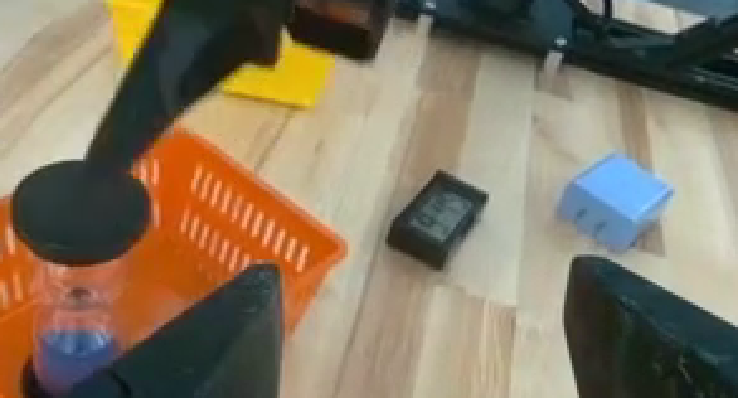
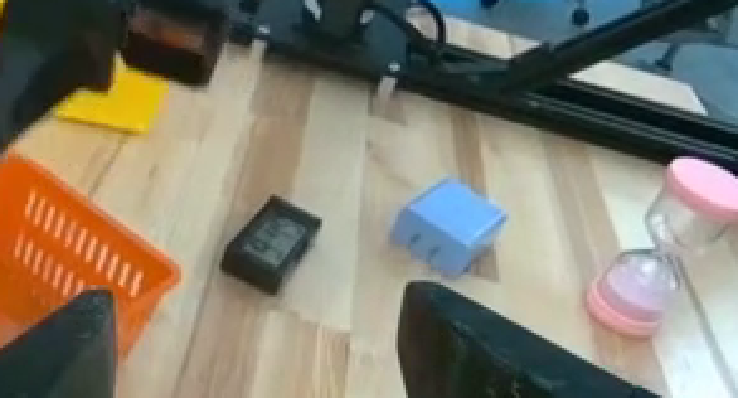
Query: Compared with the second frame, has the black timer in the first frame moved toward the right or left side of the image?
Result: right
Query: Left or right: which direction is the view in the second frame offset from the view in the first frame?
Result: right
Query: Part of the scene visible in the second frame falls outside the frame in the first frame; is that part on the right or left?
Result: right
